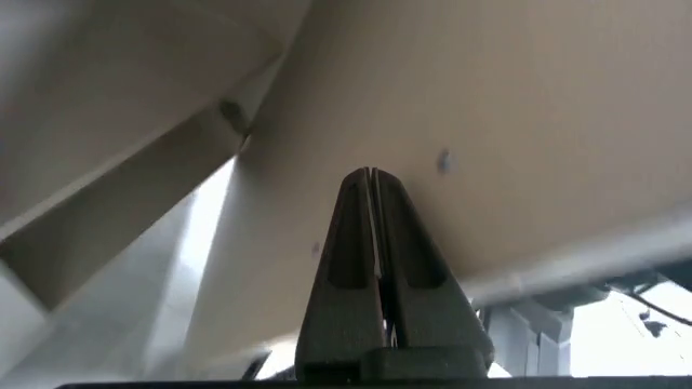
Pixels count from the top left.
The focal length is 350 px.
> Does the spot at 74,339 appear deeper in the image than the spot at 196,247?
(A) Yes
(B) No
(B)
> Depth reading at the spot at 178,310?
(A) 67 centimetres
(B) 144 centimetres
(A)
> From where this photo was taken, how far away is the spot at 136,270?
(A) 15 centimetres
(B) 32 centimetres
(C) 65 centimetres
(C)
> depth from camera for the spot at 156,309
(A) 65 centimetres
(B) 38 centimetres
(A)
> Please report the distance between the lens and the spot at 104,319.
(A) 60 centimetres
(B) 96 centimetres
(A)
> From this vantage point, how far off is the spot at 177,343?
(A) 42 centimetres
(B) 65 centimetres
(B)
